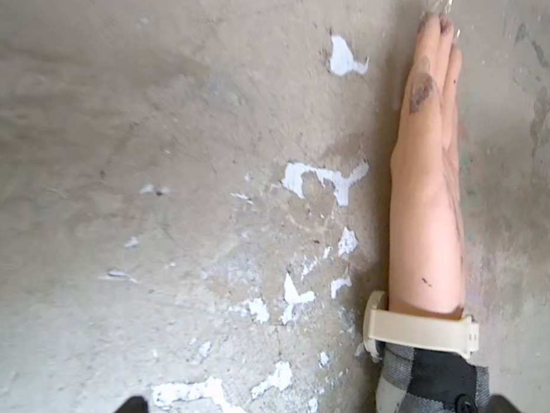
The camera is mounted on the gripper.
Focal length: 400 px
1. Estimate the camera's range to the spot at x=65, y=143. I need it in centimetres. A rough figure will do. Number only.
15
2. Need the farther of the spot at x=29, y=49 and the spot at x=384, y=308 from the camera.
spot at x=384, y=308
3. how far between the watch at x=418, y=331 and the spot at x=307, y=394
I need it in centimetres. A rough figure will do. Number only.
7
